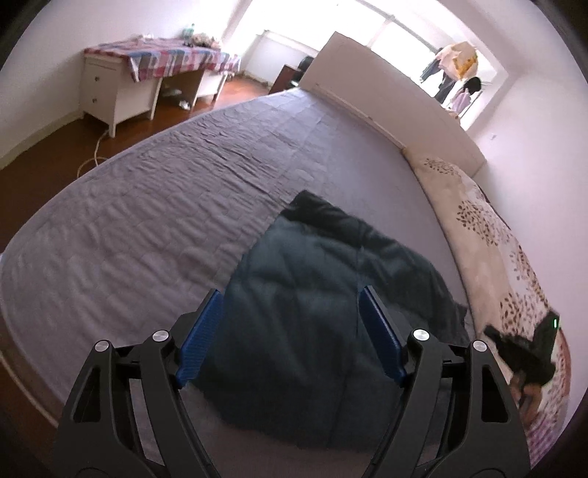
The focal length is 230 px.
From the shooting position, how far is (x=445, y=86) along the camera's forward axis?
2.047 metres

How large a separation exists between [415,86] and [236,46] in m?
2.229

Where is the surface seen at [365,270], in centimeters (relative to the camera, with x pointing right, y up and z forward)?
(9.2, -4.5, 27.3)

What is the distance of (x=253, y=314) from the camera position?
0.192 m

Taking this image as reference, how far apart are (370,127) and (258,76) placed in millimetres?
2412

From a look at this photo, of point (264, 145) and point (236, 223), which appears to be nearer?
point (236, 223)

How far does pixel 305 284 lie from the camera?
226 millimetres

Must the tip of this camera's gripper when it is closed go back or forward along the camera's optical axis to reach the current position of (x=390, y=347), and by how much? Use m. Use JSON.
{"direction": "back", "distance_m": 0.059}

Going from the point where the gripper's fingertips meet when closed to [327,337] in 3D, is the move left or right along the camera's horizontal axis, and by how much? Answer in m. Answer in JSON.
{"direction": "right", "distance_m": 0.034}

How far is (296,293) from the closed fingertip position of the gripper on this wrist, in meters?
0.089

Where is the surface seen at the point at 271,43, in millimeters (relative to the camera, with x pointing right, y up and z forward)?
(-324, 2912, 2451)

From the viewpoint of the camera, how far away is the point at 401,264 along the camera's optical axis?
1.021 ft

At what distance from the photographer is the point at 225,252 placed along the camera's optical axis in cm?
27.9

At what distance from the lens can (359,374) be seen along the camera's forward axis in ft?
0.635

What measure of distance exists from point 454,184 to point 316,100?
105.0 centimetres

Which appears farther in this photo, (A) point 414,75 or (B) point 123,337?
(A) point 414,75

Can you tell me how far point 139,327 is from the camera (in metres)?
0.169

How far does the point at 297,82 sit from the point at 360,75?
1350 mm

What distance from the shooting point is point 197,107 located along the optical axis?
5.059 ft

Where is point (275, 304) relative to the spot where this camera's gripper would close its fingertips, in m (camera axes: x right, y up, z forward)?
(-0.016, -0.031, 0.076)

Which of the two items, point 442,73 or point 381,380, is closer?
point 381,380

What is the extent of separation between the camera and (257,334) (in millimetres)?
181

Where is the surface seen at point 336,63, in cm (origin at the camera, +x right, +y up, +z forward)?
(34.3, 135.0, 135.4)

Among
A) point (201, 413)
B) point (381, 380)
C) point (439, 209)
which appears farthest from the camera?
point (439, 209)

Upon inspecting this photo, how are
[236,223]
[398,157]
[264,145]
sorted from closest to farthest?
1. [236,223]
2. [264,145]
3. [398,157]

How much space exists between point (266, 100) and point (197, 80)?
1007 millimetres

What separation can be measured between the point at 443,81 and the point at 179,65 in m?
3.226
